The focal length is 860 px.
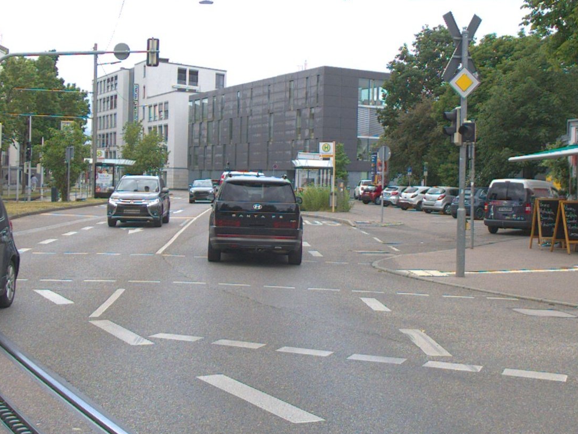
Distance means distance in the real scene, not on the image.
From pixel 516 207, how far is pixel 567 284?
13.9 m

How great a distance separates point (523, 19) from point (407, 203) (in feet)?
75.4

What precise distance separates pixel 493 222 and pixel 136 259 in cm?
1533

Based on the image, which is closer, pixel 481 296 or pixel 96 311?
pixel 96 311

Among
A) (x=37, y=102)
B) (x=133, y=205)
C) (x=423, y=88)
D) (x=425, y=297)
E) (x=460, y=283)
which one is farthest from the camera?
(x=37, y=102)

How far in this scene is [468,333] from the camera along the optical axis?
31.0 ft

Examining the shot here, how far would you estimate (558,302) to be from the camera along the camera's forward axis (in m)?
13.2

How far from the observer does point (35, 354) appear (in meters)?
7.68

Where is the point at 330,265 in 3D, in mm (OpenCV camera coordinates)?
(863, 934, 17715)

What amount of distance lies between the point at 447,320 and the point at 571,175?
14384 millimetres

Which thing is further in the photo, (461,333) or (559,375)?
(461,333)

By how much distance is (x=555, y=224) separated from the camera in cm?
2158

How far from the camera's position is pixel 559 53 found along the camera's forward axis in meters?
27.3

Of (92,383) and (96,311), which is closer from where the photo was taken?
(92,383)

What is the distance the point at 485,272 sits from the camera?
1666cm

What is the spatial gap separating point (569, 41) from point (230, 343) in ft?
78.6

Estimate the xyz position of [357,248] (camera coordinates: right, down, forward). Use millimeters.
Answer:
(1807, 778, 22589)

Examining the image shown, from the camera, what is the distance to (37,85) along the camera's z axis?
70.2 m

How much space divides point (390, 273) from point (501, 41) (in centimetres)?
3766

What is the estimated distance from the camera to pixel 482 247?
22859mm

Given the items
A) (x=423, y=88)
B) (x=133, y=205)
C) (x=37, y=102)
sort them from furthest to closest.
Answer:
(x=37, y=102) → (x=423, y=88) → (x=133, y=205)

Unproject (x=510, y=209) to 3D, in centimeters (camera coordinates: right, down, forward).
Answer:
(740, -23, 2878)

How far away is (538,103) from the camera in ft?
140
